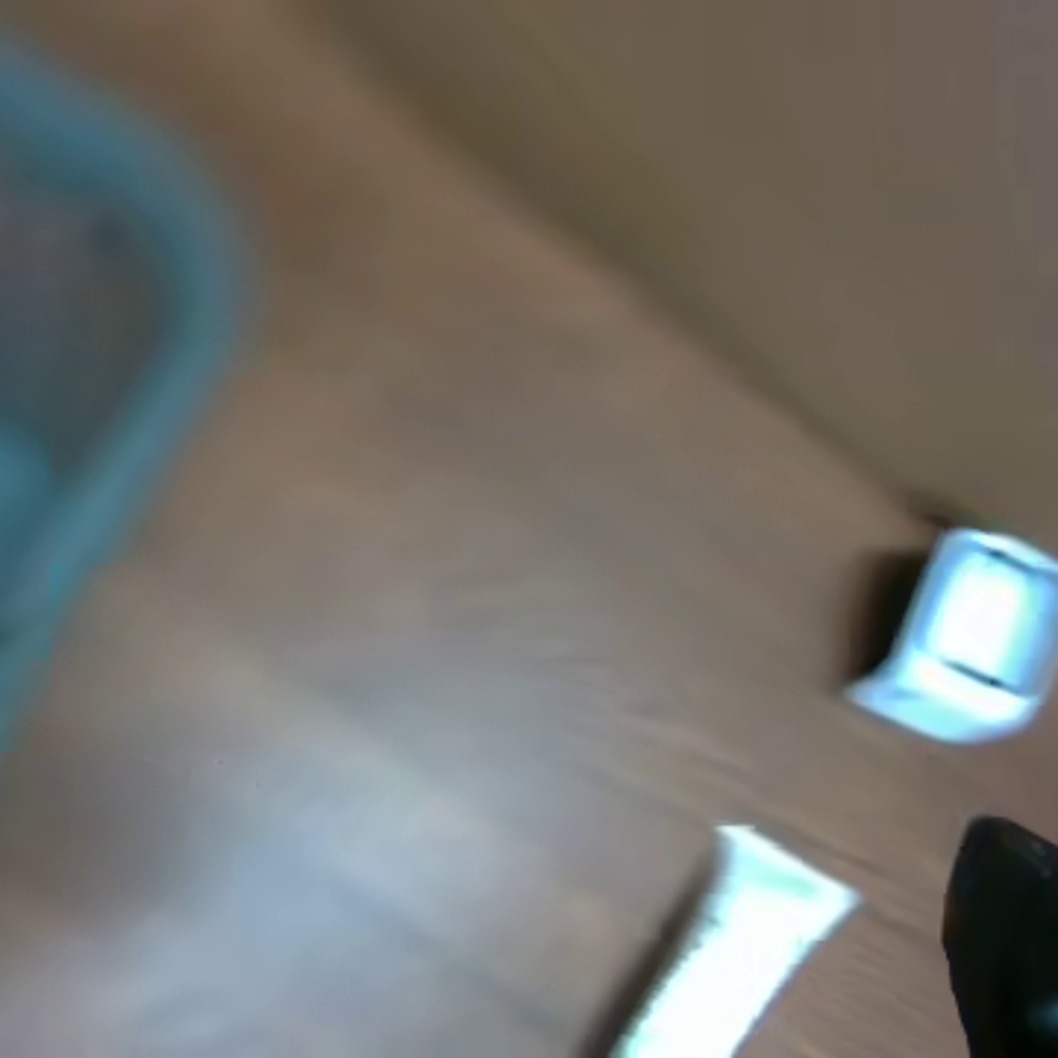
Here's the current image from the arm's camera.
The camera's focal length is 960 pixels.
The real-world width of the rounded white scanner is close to 11 cm.
